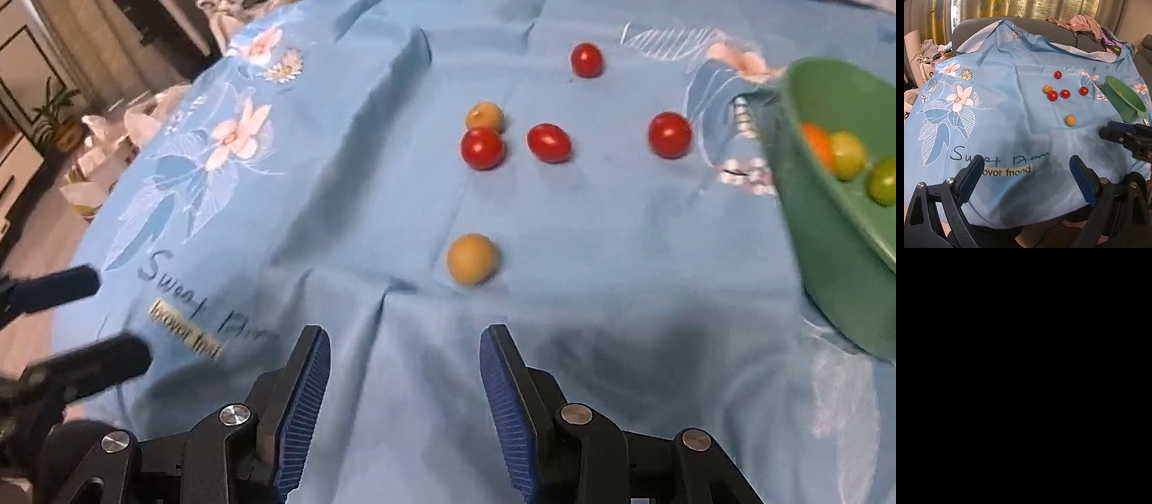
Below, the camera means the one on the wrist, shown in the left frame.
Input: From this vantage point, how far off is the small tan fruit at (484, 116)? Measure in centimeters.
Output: That's 28.0 cm.
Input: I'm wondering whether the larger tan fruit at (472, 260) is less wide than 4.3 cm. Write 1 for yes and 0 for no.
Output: 1
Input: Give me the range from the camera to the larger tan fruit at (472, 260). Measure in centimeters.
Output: I'd estimate 21.0 cm.
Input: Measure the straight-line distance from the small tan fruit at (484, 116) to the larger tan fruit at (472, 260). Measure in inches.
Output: That's roughly 4.6 in.
